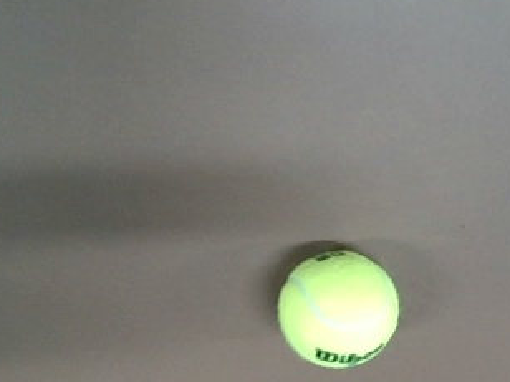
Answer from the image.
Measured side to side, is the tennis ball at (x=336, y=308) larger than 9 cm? no
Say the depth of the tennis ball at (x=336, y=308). 34.7 cm
